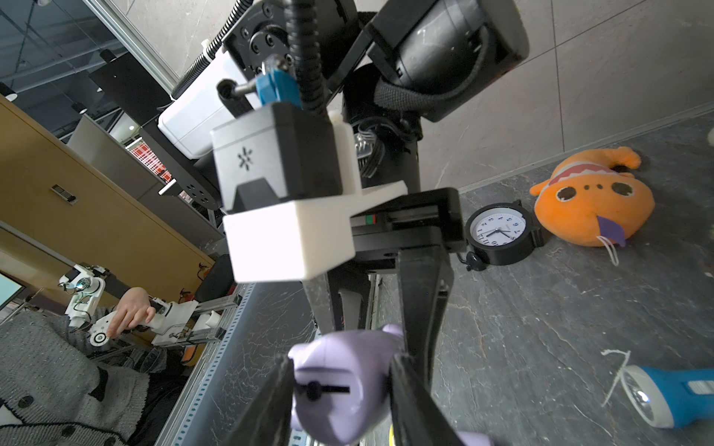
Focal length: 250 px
Which side of the fingers is the alarm clock on, and how far over? Measure in mm.
Answer: right 272
How far forward along the tool axis does the orange toy sit relative to the gripper's fingertips? Measure in mm. Leave out the unit.
Answer: 242
Relative to my gripper, is the orange toy on the left or the right?
Answer: right
Along the approach vector, what's the offset from the TCP to the alarm clock? Measure in mm. Leave out the unit.
Answer: 314
